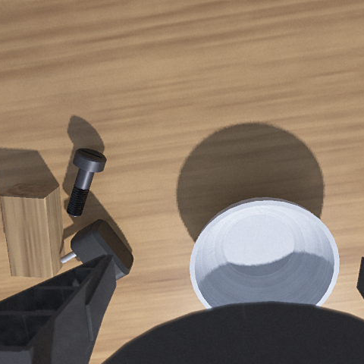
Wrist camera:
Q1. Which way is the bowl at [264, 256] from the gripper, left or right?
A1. Right

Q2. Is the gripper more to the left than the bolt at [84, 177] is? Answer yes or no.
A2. No

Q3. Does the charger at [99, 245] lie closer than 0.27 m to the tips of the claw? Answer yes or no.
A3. Yes

